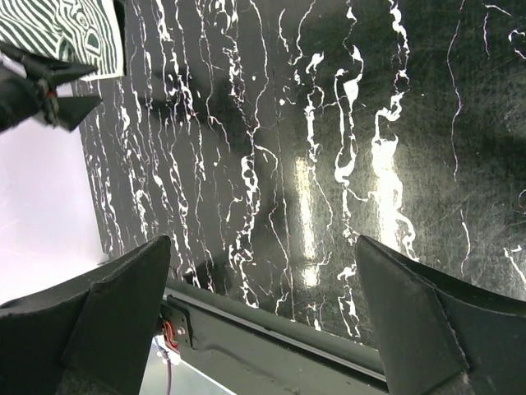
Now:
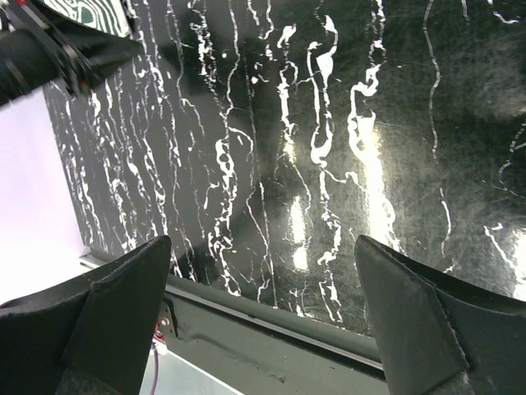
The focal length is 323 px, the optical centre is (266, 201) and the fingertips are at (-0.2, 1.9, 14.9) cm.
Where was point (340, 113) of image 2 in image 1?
[364, 136]
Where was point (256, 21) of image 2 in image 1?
[285, 48]
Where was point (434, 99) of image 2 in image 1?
[455, 126]
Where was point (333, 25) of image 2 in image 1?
[359, 54]
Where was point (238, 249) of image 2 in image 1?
[258, 262]
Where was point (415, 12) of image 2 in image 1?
[439, 46]
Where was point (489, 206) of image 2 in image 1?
[508, 229]
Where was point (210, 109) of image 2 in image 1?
[238, 128]
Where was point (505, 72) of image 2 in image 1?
[524, 104]
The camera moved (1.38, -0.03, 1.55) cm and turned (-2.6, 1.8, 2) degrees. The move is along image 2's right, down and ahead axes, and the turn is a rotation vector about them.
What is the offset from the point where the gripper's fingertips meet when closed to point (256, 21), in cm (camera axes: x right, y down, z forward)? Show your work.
Match in image 1: (285, 48)
Lens distortion: small, but the point shifts too little to triangulate reliably
Estimated depth ≈ 30.1 cm
Right of the camera = (x − centre x) × depth ÷ focal length = (256 − 266) × 30.1 ÷ 323 = -0.9 cm
Down from the camera = (y − centre y) × depth ÷ focal length = (21 − 201) × 30.1 ÷ 323 = -16.8 cm
From the fingertips = (right, down, depth) − fingertips = (-0.9, -16.8, 30.1) − (-0.2, 1.9, 14.9) = (-0.7, -18.7, 15.2) cm
Would the fingertips close on that exact spot? no
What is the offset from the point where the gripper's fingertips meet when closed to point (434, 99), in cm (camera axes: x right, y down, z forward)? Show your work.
Match in image 1: (455, 126)
Lens distortion: small
Corrected for the turn = (455, 126) rotated by (2.6, -1.8, -2) degrees = (441, 105)
Shift in x = 441 − 434 = 7 px, too small to triangulate
Estimated depth ≈ 22.4 cm
Right of the camera ≈ 11.8 cm
Down from the camera ≈ -7.1 cm
From the fingertips = (right, down, depth) − fingertips = (11.8, -7.1, 22.4) − (-0.2, 1.9, 14.9) = (12.0, -9.0, 7.5) cm
Would the fingertips close on that exact spot? no
